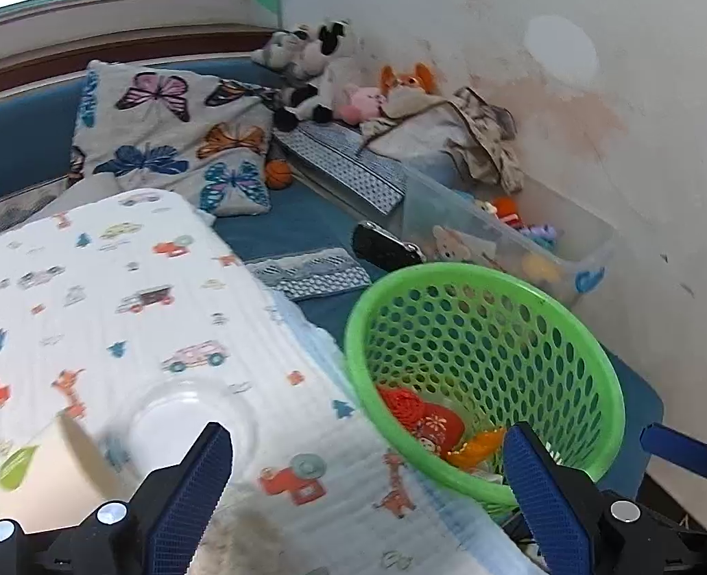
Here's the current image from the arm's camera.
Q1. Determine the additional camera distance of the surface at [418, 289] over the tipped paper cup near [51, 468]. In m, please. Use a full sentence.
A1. The surface at [418, 289] sits deeper in the scene than the tipped paper cup near [51, 468], by 0.281m.

